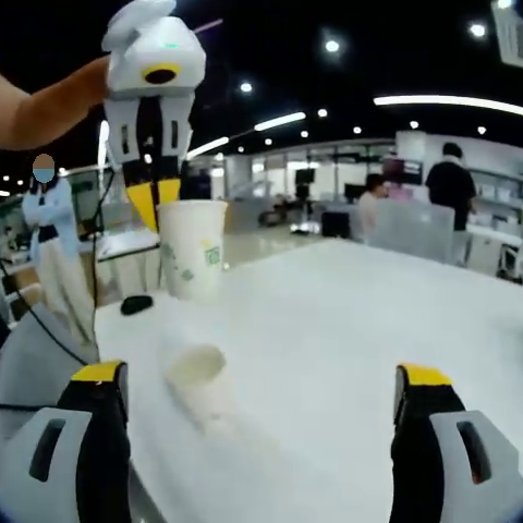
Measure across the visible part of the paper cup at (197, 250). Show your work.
Real span ≈ 5.6 cm
Edge pixels: (161, 250), (222, 250)
Span in pixels = 222 − 161 = 61 px
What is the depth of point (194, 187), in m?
5.69
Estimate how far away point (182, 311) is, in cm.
55.5
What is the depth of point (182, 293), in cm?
20.3
